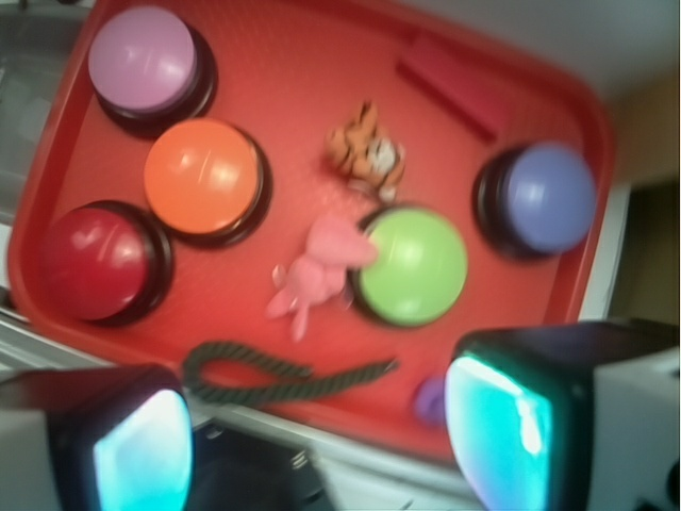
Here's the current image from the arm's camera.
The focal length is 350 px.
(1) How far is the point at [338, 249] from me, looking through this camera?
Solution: Somewhere near 21.8 cm.
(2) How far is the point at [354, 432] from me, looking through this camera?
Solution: Somewhere near 25.0 cm.
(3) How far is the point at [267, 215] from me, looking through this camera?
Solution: Somewhere near 25.0 cm.
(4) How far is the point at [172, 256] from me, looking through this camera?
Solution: Somewhere near 24.6 cm.
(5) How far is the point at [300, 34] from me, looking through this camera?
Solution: Somewhere near 25.0 cm.
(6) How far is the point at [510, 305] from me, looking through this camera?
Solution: Somewhere near 26.8 cm.
